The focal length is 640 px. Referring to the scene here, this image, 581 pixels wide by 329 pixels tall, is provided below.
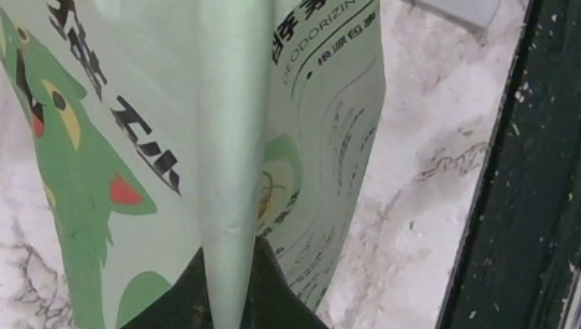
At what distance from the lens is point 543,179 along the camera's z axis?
34.9 cm

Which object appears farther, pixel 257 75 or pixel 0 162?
pixel 0 162

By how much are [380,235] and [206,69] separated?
0.258 m

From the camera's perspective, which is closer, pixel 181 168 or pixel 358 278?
pixel 181 168

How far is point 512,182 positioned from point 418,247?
0.062 meters

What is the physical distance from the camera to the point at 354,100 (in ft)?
0.665

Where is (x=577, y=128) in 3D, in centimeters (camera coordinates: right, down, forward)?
(15.6, -1.9, 34.9)

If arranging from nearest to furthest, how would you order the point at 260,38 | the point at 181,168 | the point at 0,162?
the point at 260,38, the point at 181,168, the point at 0,162

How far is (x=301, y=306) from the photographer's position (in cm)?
9.9

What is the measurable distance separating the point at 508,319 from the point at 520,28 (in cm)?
15.8

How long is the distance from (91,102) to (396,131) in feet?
0.699

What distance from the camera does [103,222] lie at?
7.52 inches

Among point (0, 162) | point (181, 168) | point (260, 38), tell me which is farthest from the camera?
point (0, 162)

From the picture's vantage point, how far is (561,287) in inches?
13.79

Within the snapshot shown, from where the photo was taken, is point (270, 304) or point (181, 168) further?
point (181, 168)

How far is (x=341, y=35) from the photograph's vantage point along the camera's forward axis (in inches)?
6.40

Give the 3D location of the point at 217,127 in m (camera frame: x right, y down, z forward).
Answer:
(-0.011, -0.006, 0.099)

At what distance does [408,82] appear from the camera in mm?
343

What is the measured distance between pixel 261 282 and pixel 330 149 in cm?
8.8

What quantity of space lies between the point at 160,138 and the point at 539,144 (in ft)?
0.881

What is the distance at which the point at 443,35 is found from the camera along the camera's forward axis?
34.3 centimetres

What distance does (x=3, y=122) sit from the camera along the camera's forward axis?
32.9cm

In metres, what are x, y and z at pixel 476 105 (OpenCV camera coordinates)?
(0.100, -0.032, 0.345)
